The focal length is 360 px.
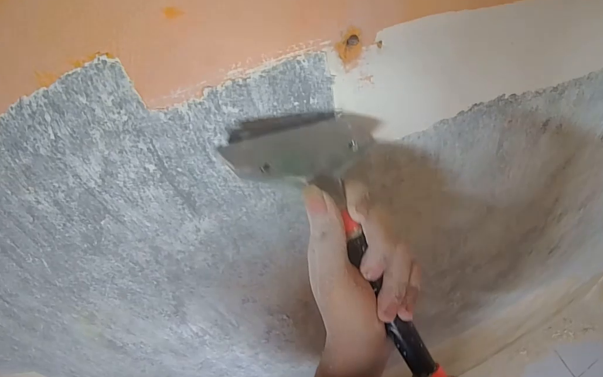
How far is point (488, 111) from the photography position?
0.977ft

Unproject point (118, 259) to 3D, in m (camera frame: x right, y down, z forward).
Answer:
(-0.167, 0.064, 0.291)

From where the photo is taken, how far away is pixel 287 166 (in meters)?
0.230

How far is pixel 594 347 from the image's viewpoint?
1.527m

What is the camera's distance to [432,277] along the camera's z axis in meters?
0.510

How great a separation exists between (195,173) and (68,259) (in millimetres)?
154

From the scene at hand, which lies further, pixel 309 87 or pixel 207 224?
pixel 207 224

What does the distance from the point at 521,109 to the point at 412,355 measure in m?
0.260

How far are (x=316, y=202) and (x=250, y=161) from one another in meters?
0.049

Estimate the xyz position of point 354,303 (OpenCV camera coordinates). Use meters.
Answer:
(0.031, 0.071, 0.214)

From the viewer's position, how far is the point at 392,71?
0.244 metres

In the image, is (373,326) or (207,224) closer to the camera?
(373,326)

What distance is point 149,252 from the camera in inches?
11.69

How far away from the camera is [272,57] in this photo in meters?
0.215

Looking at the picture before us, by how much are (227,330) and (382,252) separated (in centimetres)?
29.3

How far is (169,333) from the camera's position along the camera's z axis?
39.8cm

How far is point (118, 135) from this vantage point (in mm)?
215

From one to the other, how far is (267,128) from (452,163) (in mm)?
198

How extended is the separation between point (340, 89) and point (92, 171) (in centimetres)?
18.7

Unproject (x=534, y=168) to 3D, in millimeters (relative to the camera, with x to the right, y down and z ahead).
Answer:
(300, -24, 397)
